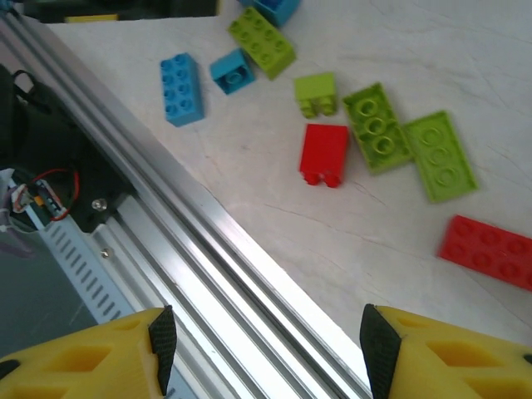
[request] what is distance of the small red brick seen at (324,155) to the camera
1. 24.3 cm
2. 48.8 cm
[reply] 1
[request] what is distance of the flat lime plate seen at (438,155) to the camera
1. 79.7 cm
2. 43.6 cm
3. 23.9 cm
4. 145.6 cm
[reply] 3
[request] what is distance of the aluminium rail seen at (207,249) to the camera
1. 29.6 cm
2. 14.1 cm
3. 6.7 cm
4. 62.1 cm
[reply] 1
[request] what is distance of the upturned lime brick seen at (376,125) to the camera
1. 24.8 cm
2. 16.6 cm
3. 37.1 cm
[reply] 1
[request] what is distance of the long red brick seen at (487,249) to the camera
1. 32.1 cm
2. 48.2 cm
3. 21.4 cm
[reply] 3
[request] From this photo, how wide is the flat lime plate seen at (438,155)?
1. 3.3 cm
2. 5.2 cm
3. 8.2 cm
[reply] 1
